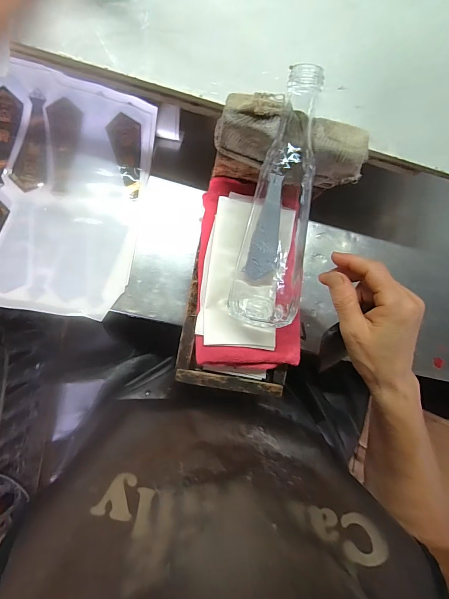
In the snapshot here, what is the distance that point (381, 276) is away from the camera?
28.9 cm

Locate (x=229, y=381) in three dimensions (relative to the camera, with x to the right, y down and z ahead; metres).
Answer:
(0.005, 0.089, 0.366)

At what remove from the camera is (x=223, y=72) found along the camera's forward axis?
0.31 m

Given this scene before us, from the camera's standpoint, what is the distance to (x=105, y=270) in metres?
0.38

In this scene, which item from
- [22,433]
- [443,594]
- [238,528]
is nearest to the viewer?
[238,528]

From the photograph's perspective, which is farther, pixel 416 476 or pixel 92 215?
pixel 92 215

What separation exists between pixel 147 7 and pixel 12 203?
0.24 meters

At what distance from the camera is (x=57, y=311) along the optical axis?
0.37m

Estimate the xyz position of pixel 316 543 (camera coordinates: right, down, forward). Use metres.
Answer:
(0.060, 0.159, 0.221)

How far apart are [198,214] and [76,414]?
330mm

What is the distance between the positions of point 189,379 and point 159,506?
0.14 metres

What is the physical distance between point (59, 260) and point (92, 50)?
203 millimetres

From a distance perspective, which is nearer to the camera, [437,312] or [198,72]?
[198,72]

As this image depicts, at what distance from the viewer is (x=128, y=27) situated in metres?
0.29

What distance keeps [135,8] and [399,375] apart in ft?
1.28

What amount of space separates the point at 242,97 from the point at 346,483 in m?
0.33

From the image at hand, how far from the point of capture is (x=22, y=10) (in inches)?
10.70

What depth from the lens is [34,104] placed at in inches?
14.71

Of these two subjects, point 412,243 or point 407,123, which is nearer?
point 407,123

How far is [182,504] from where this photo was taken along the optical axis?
0.736ft

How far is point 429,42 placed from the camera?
1.034ft

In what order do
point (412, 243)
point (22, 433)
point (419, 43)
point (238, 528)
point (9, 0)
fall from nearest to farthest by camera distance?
1. point (238, 528)
2. point (9, 0)
3. point (419, 43)
4. point (412, 243)
5. point (22, 433)

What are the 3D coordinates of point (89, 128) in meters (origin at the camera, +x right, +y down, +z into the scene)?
(-0.152, -0.192, 0.381)
